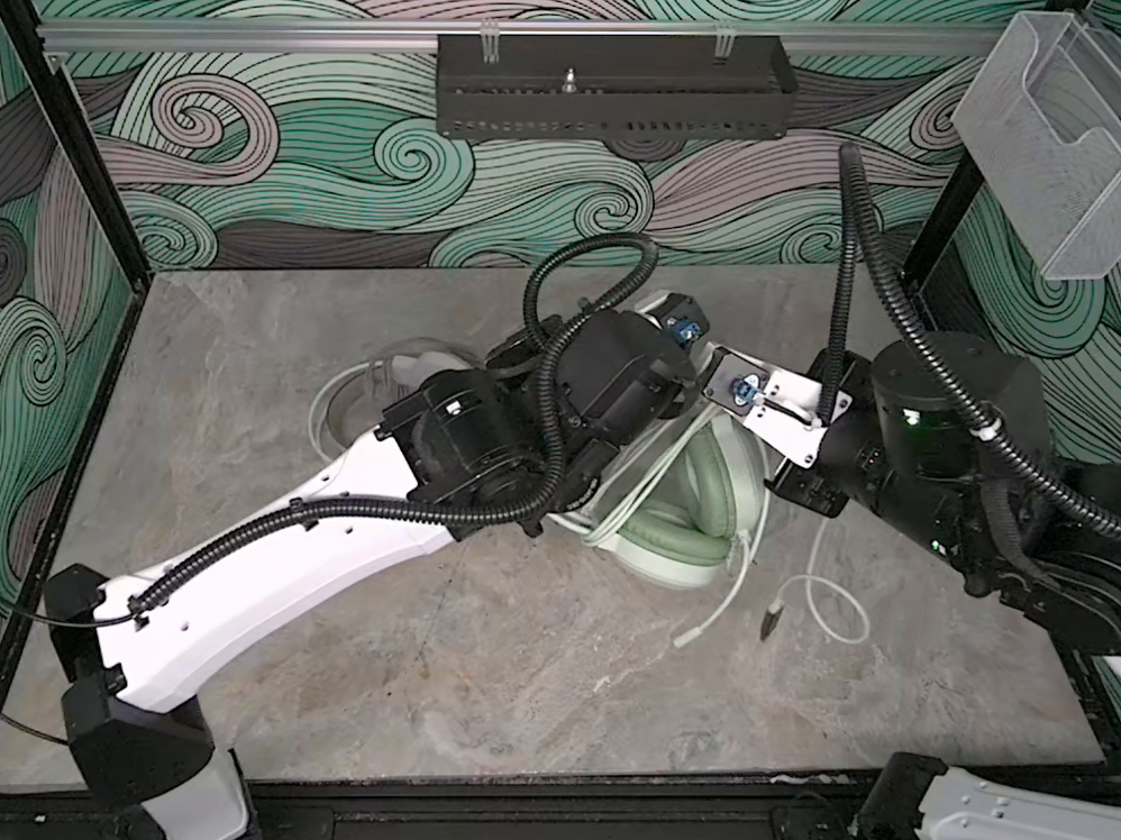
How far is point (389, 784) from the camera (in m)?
0.81
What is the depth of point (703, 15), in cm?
98.5
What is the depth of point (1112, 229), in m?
0.81
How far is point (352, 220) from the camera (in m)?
1.25
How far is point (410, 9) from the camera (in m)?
0.98
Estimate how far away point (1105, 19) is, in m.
0.92
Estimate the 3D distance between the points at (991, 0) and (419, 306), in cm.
82.8
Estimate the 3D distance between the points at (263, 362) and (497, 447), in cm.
77.7
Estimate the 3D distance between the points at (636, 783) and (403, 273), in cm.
75.7
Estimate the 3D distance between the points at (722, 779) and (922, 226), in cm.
84.9
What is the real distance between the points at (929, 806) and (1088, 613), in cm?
36.2
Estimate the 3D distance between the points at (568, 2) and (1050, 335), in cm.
71.7
